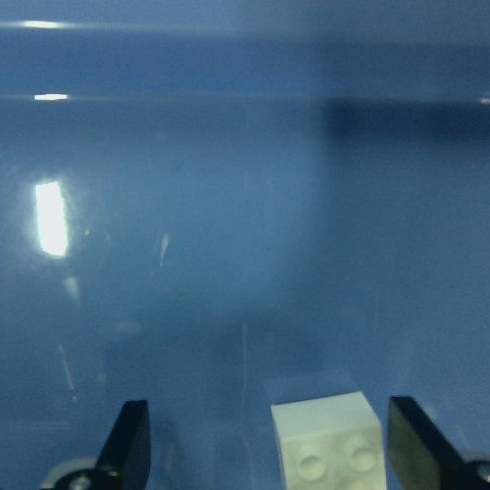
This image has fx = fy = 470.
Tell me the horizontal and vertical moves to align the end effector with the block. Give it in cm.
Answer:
Right 1.9 centimetres, down 0.2 centimetres
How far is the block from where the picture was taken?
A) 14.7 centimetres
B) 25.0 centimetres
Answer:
A)
